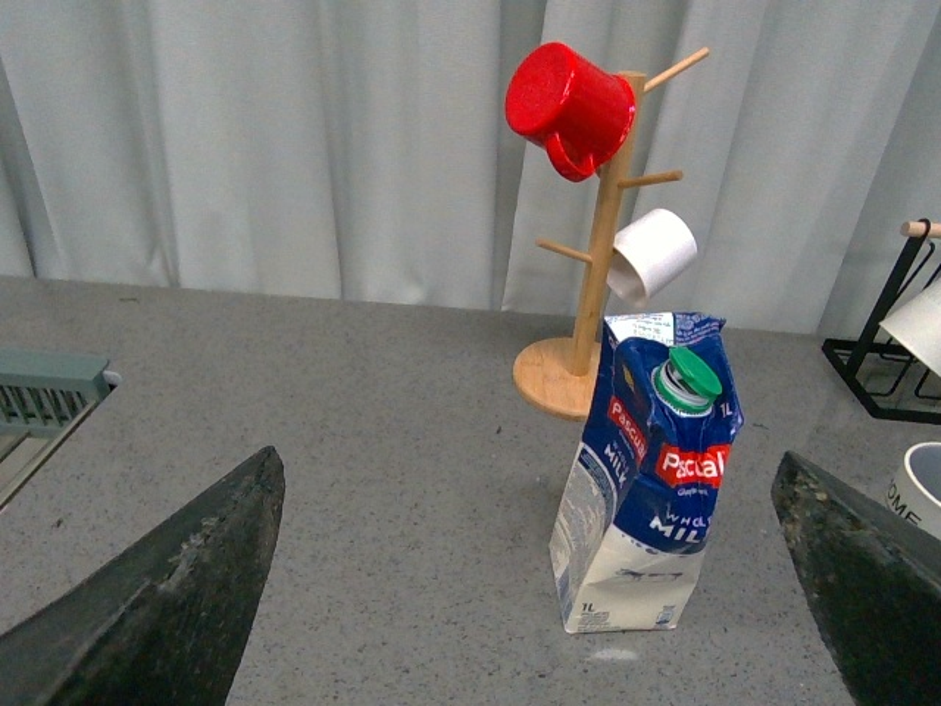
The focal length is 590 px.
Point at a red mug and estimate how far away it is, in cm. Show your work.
Position in the image: (569, 106)
Edges: (524, 62), (616, 149)
Span in pixels = √((616 - 524)² + (149 - 62)²) = 127 px
True span ≈ 9.0 cm
Distance = focal length · true span / span in pixels = 590 · 9.0 / 127 = 41.8 cm
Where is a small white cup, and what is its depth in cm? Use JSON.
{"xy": [913, 496], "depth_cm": 36.5}
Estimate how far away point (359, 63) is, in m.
0.587
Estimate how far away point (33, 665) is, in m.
0.057
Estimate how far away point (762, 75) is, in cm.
56.7
